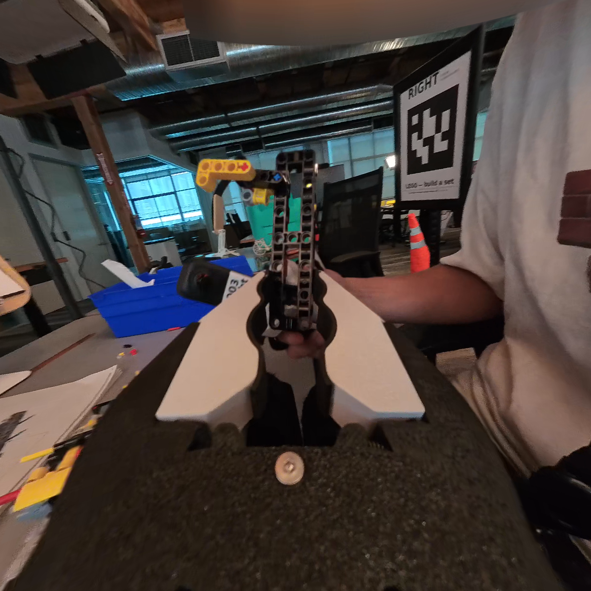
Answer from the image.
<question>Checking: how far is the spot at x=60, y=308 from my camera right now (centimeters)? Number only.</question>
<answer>400.0</answer>
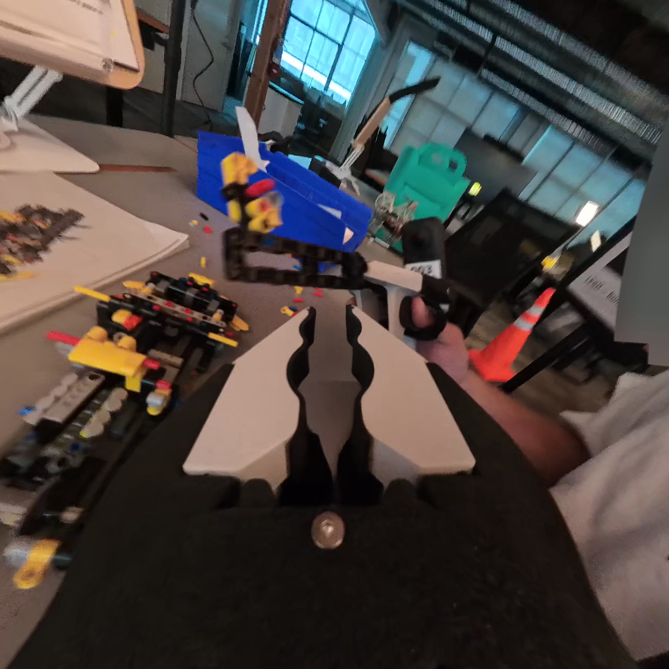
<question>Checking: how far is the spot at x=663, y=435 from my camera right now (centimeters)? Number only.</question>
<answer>22.2</answer>
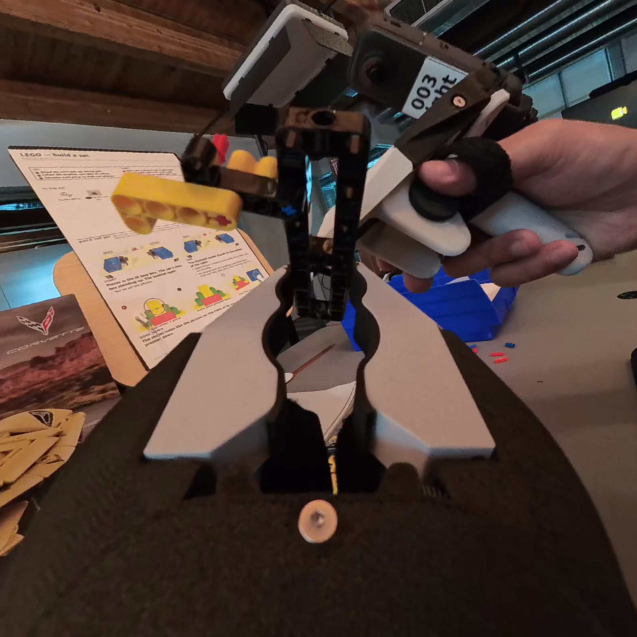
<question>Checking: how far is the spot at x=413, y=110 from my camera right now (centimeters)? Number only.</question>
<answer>21.8</answer>
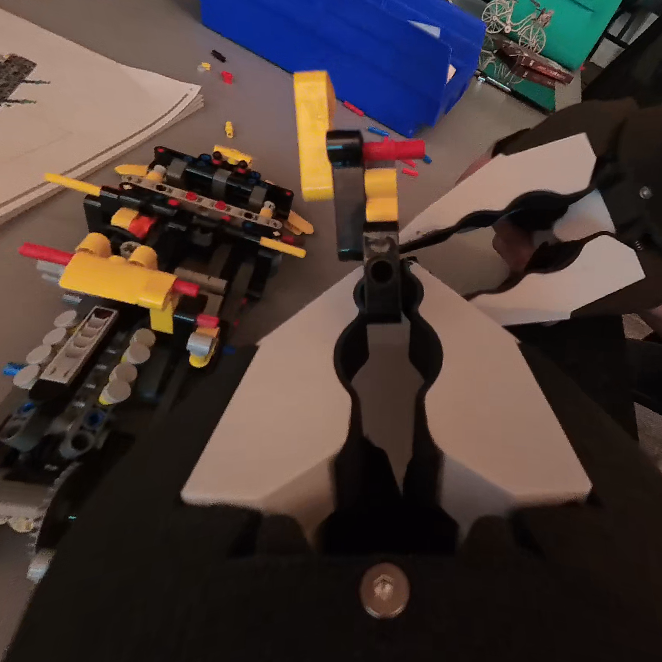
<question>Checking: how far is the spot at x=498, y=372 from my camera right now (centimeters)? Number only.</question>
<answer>8.3</answer>
